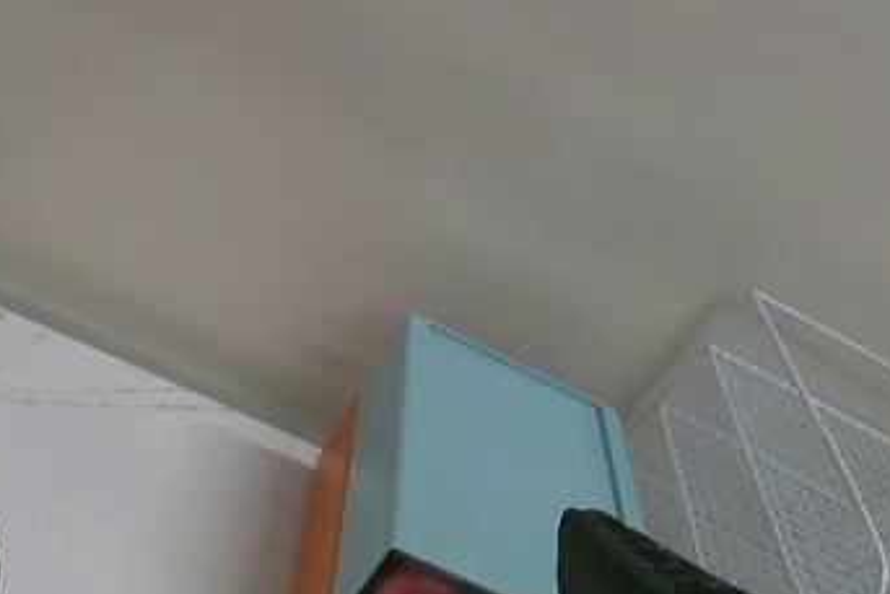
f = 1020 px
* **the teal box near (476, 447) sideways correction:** Right: 0.10 m.
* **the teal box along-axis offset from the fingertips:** 0.27 m.
